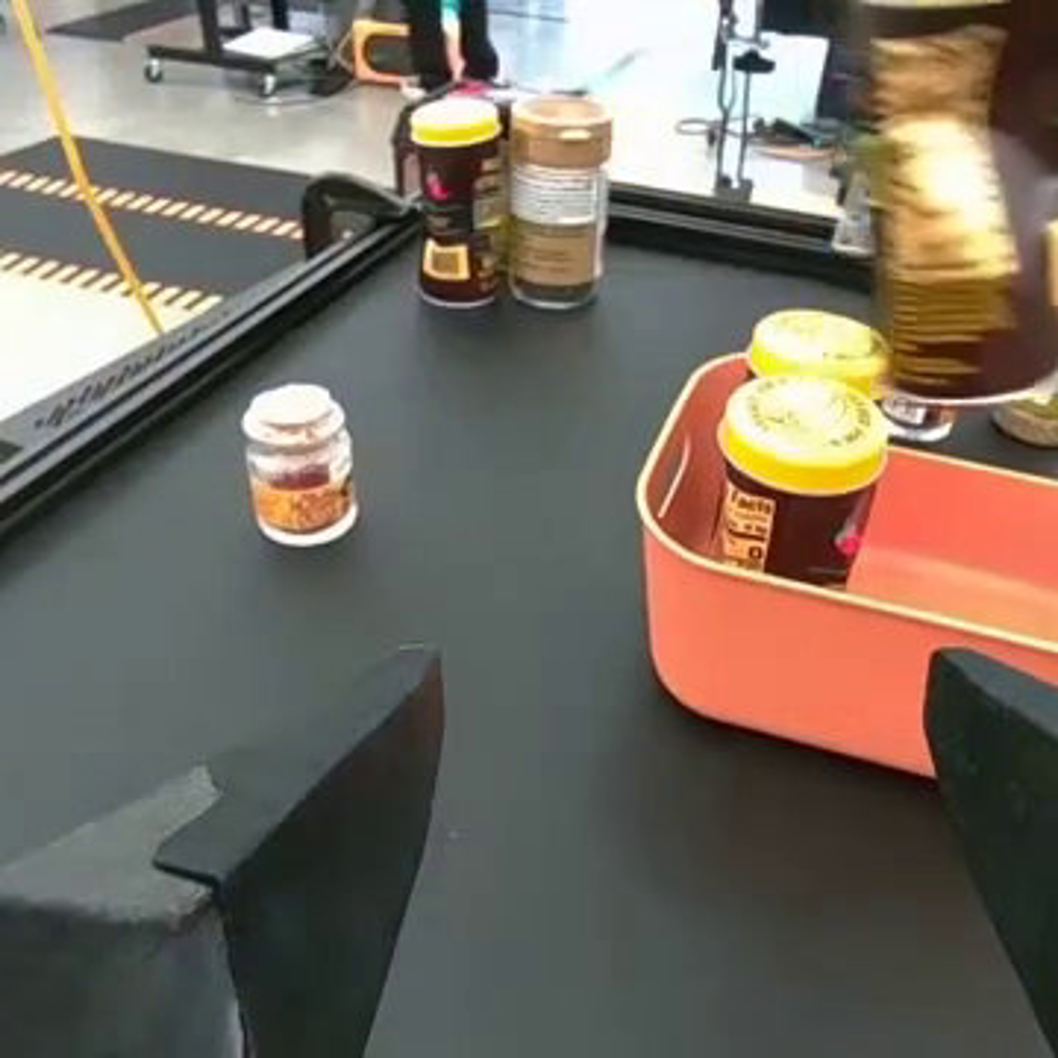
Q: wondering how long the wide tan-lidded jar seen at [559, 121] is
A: Roughly 117 mm.
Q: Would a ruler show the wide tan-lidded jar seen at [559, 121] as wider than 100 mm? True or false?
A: False.
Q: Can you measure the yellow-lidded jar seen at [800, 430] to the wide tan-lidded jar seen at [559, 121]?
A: Roughly 330 mm.
